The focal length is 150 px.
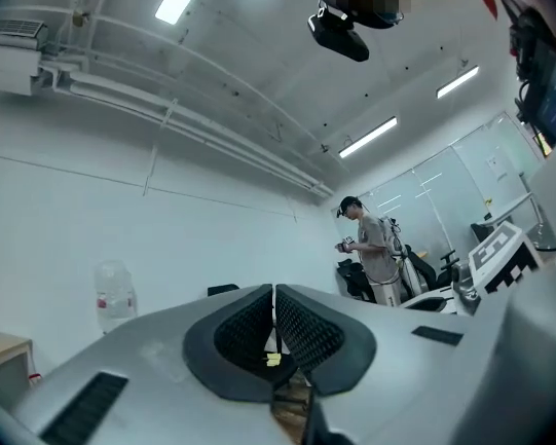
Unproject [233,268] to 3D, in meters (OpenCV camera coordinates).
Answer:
(-0.480, 0.514, 1.641)

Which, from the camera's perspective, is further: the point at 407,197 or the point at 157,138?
the point at 407,197

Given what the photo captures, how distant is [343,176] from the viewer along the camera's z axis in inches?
149.45

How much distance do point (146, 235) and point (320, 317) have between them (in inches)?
60.95

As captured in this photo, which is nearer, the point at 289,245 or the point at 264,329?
the point at 264,329

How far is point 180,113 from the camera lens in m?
1.151

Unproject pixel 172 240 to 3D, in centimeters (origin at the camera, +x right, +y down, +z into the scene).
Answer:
(-97.5, 18.6, 126.2)

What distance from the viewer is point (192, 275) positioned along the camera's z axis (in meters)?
1.292

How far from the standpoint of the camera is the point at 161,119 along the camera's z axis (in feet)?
3.730

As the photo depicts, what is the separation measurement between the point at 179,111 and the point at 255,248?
70.40 inches

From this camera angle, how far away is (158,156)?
139.9cm

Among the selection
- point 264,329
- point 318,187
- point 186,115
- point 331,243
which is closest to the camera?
point 264,329

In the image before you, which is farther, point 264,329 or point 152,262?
point 152,262

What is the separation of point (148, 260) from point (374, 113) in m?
4.343

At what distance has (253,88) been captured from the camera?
51.86 inches

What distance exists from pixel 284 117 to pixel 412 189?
3054mm

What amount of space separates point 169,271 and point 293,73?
2.896 m

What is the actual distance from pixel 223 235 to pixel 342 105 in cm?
319.1

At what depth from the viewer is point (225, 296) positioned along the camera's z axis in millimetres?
93

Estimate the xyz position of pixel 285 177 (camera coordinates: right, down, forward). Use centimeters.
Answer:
(13.1, -80.1, 266.4)

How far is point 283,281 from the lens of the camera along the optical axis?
2111mm

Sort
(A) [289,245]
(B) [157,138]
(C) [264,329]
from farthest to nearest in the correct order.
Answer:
(A) [289,245], (B) [157,138], (C) [264,329]

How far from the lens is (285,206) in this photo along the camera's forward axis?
9.623 ft
